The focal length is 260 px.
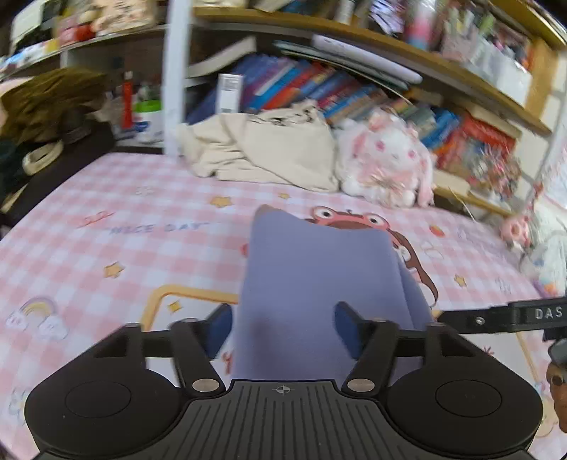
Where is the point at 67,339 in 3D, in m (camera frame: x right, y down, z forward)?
(-0.213, 0.094, 0.182)

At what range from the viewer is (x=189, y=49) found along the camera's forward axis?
41.0 cm

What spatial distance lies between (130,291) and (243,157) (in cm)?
33.1

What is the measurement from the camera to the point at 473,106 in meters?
0.465

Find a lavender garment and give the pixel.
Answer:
(319,275)

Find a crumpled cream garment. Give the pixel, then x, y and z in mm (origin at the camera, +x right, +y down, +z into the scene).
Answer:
(269, 151), at (-28, -175, 482)

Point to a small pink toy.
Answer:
[516, 230]

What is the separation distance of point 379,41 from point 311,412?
0.558m

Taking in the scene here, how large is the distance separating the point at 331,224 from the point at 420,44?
43.5 cm

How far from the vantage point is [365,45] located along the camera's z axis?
43.1cm

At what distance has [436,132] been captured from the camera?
52.3cm

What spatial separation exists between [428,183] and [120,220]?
21.65 inches

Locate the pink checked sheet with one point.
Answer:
[106,219]

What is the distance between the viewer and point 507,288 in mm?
356

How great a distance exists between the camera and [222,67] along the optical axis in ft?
1.606

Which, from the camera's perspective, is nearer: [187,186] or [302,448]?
[302,448]

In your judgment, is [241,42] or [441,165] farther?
[441,165]

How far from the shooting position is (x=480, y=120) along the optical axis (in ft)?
1.580

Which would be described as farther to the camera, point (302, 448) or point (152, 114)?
point (152, 114)

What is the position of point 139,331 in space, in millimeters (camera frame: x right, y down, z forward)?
(-53, 32, 82)

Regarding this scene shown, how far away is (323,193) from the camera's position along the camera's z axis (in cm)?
48.4
